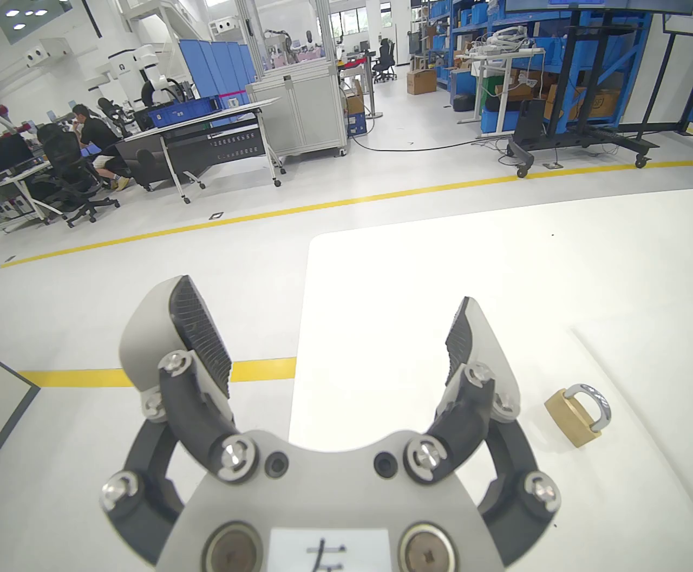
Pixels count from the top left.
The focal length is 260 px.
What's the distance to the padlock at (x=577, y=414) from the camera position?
About 0.21 metres.
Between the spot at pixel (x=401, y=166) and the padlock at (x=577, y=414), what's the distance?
About 2.59 metres.
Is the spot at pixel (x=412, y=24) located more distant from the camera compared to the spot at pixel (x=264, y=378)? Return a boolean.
True
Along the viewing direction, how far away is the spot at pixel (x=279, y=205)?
About 2.28 metres.
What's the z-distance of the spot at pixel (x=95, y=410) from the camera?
About 1.09 metres.
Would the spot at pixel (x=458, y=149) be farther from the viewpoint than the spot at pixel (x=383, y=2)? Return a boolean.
False
